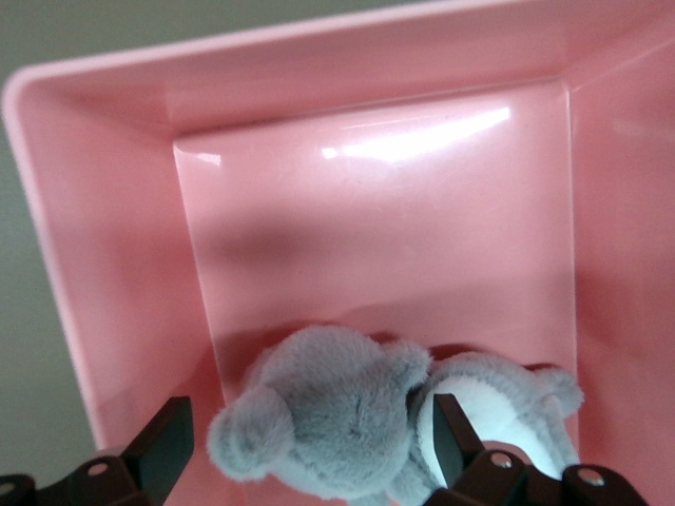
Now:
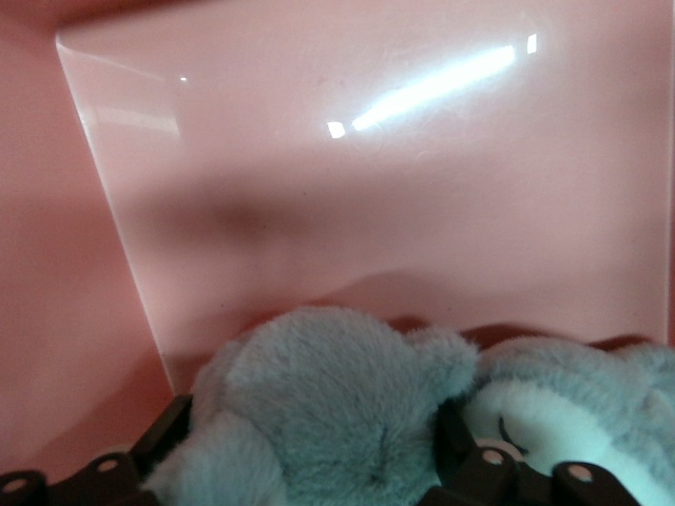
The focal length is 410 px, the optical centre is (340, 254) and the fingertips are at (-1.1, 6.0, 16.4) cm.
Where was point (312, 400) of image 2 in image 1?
[312, 379]
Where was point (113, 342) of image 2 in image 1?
[188, 335]
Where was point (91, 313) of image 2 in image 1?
[177, 314]
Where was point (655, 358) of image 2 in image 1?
[556, 377]
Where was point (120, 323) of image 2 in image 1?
[192, 322]
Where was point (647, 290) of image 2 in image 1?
[559, 329]
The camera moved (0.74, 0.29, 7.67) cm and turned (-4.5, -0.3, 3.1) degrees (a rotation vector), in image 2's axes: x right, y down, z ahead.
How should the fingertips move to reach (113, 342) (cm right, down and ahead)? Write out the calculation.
Same point in image 1: (188, 335)
Lens distortion: small
Without the rotation = (188, 335) rotated by (4.5, 0.3, -3.1) degrees = (196, 310)
Parallax in x = 196 - 113 = 83 px
Pixels from centre = 196 - 340 = -144 px
Depth = (focal length × move right - pixels from centre × move ahead) / parallax = (410 × 0.74 - (-144) × 7.67) / 83 = (303.4 - (-1104.48)) / 83 = 1407.88 / 83 = 17.0 cm
Right of the camera ≈ -9.6 cm
Down from the camera ≈ 3.7 cm
From the fingertips = (right, down, depth) - fingertips = (-9.6, 3.7, 17.0) - (-1.1, 6.0, 16.4) = (-8.5, -2.3, 0.6) cm
If I closed now, would that point be between the fingertips? no
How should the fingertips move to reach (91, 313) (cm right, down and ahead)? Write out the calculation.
Same point in image 1: (177, 314)
Lens distortion: small
Without the rotation = (177, 314) rotated by (4.5, 0.3, -3.1) degrees = (184, 290)
Parallax in x = 184 - 91 = 93 px
Pixels from centre = 184 - 340 = -156 px
Depth = (focal length × move right - pixels from centre × move ahead) / parallax = (410 × 0.74 - (-156) × 7.67) / 93 = (303.4 - (-1196.52)) / 93 = 1499.92 / 93 = 16.1 cm
Right of the camera = (x - centre x) × depth / focal length = (91 - 340) × 16.1 / 410 = -9.8 cm
Down from the camera = (y - centre y) × depth / focal length = (313 - 254) × 16.1 / 410 = 2.3 cm
From the fingertips = (right, down, depth) - fingertips = (-9.8, 2.3, 16.1) - (-1.1, 6.0, 16.4) = (-8.7, -3.7, -0.3) cm
If I closed now, would that point be between the fingertips? no
